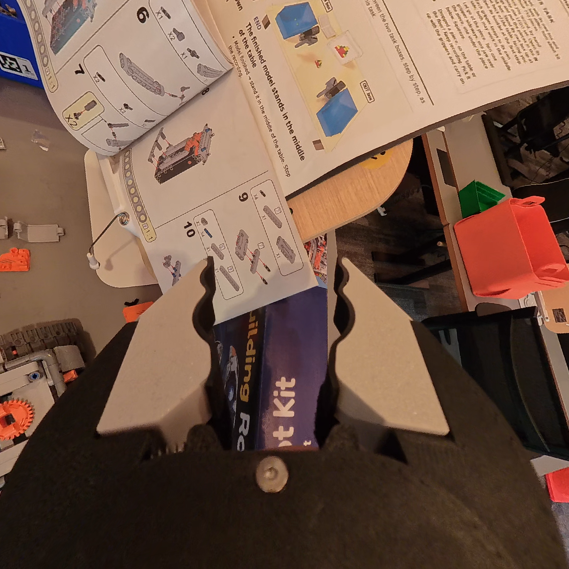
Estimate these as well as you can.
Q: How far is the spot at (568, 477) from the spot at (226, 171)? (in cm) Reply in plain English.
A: Taking depth into account, the spot at (568, 477) and the spot at (226, 171) are 335.3 centimetres apart.
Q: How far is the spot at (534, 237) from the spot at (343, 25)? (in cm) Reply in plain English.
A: Taking depth into account, the spot at (534, 237) and the spot at (343, 25) are 172.6 centimetres apart.
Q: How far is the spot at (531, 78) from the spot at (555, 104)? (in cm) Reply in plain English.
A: Taking depth into account, the spot at (531, 78) and the spot at (555, 104) are 411.9 centimetres apart.
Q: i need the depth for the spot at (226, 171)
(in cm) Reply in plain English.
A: The camera is separated from the spot at (226, 171) by 21.3 centimetres.
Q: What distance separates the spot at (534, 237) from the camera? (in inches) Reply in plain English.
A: The distance between the lens and the spot at (534, 237) is 56.1 inches.
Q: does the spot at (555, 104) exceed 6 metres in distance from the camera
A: no
